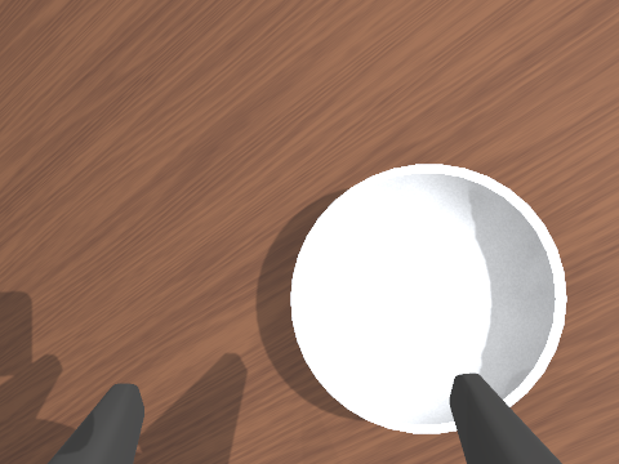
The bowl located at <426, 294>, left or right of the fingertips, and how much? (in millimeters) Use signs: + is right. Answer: +49
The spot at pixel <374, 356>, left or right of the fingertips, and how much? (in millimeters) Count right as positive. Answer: +30
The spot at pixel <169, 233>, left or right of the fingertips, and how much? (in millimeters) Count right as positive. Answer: -56
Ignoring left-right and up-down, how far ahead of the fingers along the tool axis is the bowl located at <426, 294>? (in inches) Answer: 3.0
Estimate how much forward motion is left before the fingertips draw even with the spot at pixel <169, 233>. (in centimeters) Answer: 13.2
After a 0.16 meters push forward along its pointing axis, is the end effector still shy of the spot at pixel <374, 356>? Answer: no
